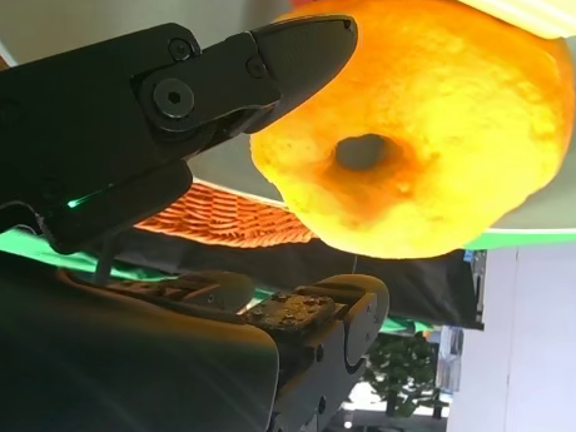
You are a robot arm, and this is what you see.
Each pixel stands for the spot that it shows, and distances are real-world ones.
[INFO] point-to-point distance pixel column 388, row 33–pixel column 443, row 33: 16 mm
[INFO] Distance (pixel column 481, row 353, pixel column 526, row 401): 334 mm
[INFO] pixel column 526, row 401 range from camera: 2262 mm
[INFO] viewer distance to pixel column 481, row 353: 2547 mm
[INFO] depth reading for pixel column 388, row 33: 143 mm
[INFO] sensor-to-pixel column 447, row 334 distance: 1157 mm
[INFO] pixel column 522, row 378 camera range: 2311 mm
